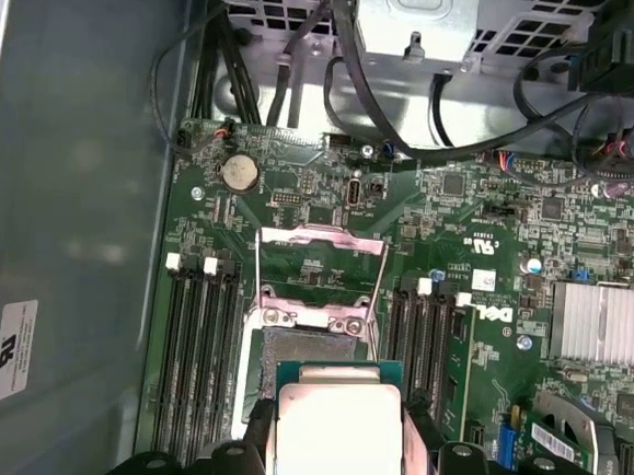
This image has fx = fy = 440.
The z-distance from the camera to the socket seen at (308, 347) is 242mm.
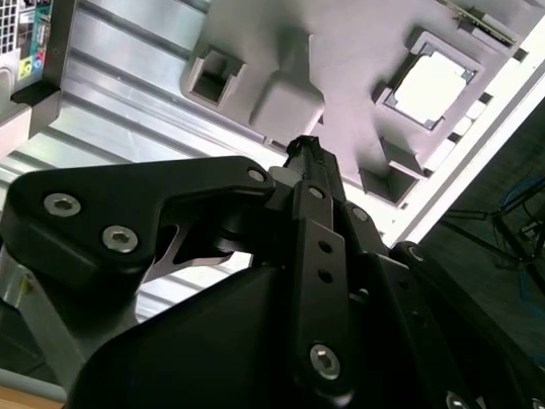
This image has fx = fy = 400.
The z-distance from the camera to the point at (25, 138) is 300mm.
